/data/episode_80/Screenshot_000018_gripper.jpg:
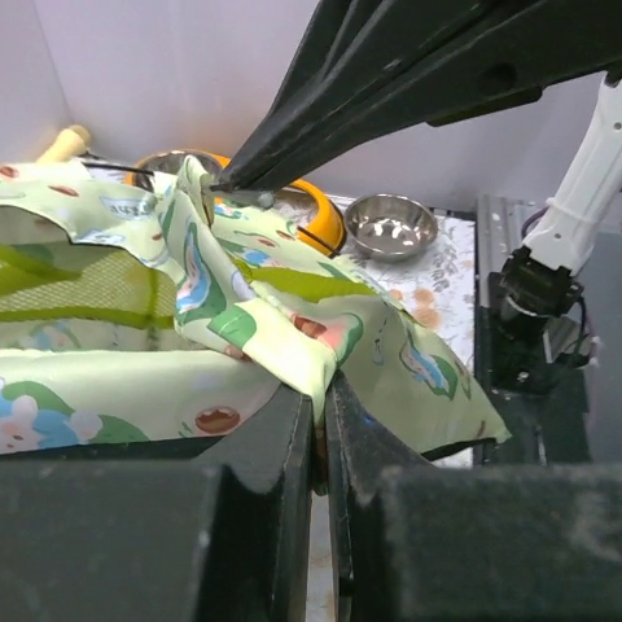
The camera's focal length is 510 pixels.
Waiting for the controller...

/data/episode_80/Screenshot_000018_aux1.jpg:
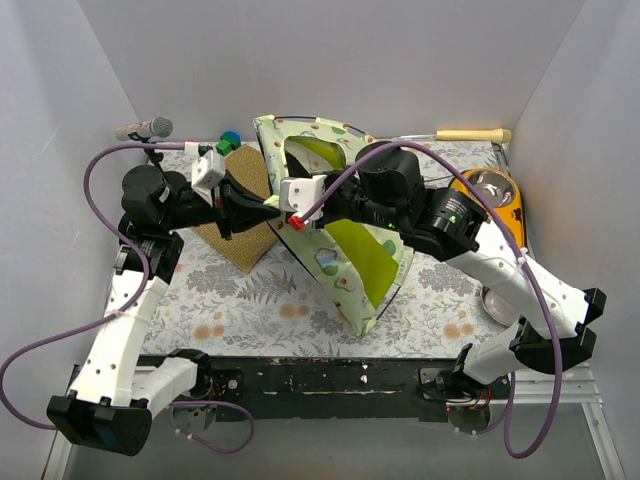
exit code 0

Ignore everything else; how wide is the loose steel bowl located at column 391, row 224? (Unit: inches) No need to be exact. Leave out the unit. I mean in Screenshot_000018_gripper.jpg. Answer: 5
